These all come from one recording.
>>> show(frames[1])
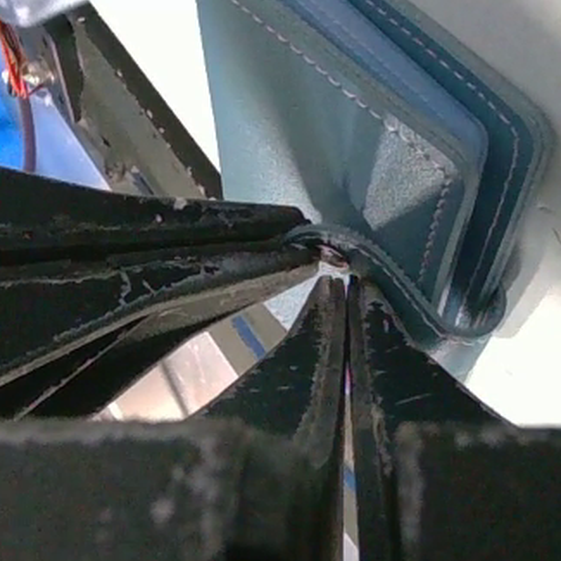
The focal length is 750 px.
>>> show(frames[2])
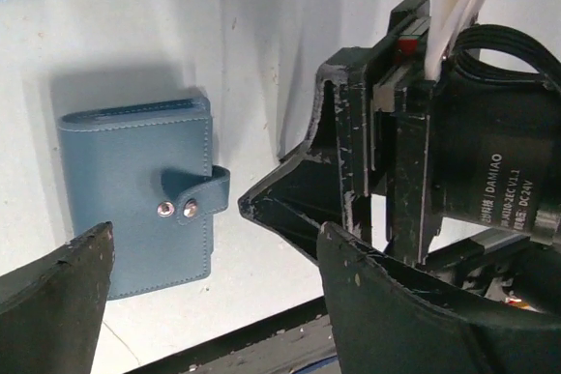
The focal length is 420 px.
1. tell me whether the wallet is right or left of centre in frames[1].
right
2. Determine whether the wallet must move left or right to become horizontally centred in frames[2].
right
